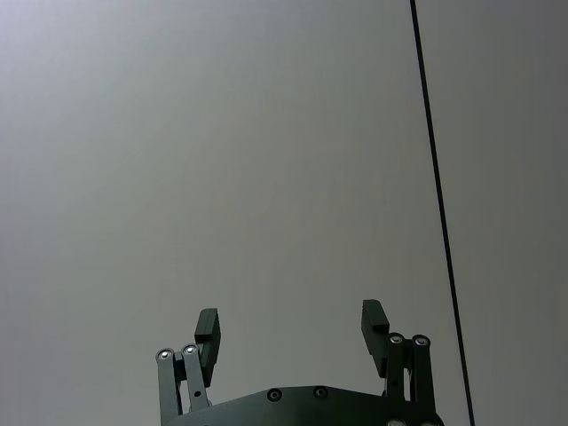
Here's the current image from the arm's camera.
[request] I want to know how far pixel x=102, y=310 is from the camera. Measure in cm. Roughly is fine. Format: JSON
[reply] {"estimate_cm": 48}
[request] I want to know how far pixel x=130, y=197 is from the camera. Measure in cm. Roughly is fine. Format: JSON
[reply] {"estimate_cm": 44}
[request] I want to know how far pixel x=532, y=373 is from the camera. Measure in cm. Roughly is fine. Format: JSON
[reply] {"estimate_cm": 32}
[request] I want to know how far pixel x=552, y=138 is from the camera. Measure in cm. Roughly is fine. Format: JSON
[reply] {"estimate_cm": 29}
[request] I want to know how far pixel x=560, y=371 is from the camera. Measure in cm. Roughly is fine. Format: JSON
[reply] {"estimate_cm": 31}
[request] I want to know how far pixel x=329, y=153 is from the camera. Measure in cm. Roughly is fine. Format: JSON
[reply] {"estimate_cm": 35}
